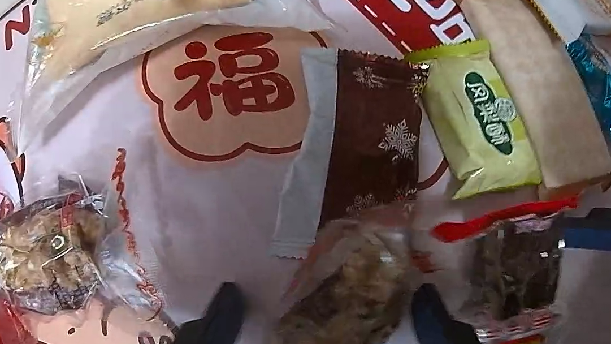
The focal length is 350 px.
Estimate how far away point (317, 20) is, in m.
0.121
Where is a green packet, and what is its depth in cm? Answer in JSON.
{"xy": [473, 116], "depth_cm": 12.8}
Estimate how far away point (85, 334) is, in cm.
11.5
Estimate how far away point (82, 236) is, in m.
0.099
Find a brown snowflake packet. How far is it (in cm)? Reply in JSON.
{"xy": [358, 160], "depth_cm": 12.3}
